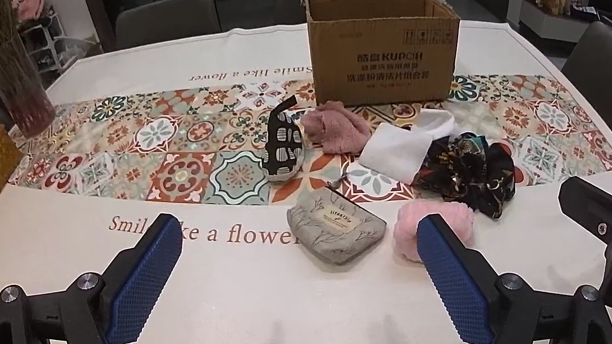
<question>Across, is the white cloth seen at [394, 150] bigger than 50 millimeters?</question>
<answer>yes</answer>
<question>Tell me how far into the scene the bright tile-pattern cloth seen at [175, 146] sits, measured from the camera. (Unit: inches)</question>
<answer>19.2</answer>
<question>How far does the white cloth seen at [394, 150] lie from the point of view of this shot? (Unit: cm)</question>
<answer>39.7</answer>
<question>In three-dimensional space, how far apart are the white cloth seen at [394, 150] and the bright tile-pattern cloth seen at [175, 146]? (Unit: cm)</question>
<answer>33.8</answer>
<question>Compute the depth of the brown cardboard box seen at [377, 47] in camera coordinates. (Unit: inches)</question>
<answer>17.2</answer>
